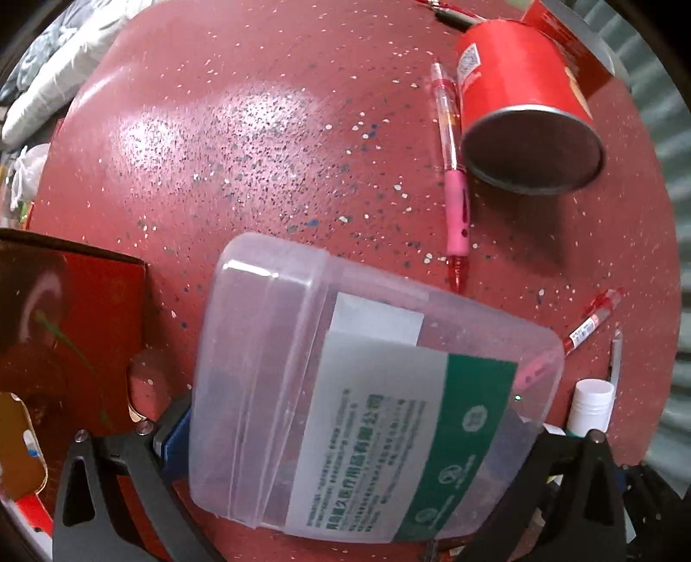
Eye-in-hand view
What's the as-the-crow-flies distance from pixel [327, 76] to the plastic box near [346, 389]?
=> around 148 mm
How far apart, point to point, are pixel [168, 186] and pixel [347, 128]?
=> around 93 mm
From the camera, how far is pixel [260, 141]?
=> around 107 mm
